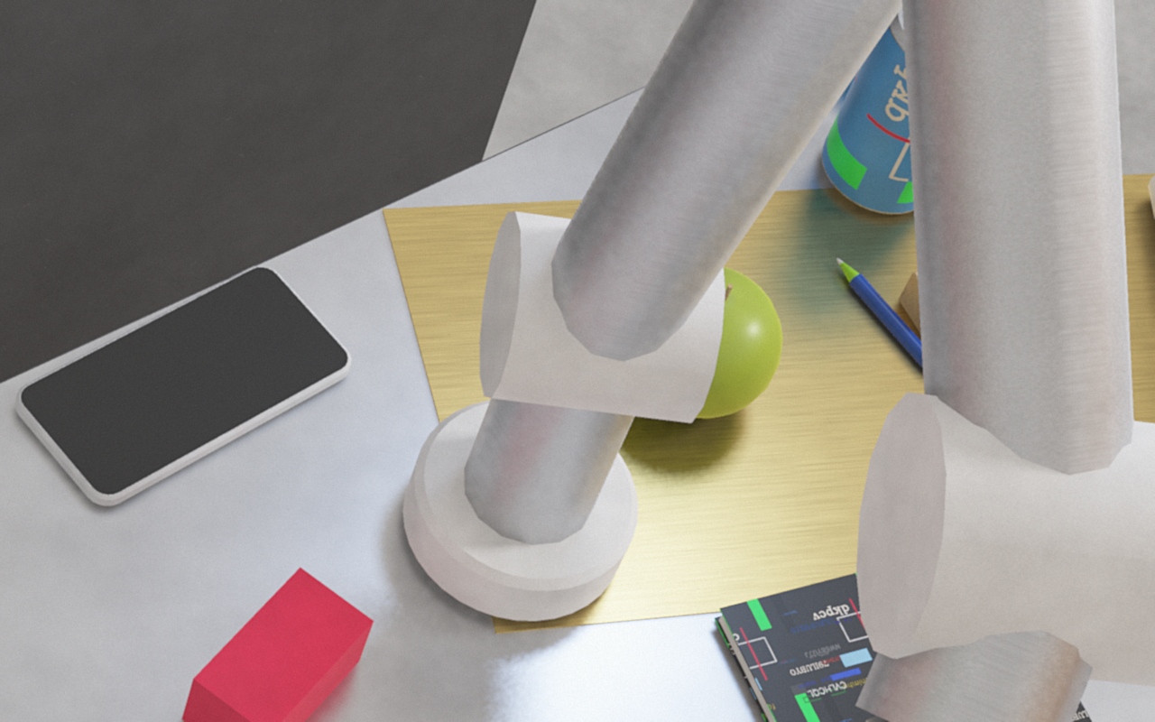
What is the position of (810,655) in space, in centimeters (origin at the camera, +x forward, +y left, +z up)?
(147.0, -11.2, -14.2)

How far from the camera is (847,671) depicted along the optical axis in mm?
1470

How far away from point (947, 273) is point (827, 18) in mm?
148

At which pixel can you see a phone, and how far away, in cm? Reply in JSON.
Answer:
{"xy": [181, 384], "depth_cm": 147.8}

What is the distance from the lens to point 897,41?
5.178 feet

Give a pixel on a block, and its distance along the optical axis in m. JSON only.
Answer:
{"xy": [281, 658], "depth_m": 1.368}

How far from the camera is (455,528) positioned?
143.3 cm

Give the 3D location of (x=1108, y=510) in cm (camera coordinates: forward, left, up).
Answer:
(92.5, -16.1, -4.5)

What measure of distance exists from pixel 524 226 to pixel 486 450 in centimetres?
13.7

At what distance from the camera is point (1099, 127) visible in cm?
92.1

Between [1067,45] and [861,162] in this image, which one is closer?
[1067,45]

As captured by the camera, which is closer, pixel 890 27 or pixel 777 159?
pixel 777 159

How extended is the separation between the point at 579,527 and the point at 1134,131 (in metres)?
1.613

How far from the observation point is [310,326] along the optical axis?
151.8cm

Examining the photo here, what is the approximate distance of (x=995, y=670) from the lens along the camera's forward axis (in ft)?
3.045

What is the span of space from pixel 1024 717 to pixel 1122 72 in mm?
2126

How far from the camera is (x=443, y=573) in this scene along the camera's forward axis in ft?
4.727

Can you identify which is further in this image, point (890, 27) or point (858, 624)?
point (890, 27)

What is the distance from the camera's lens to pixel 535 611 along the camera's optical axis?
56.82 inches
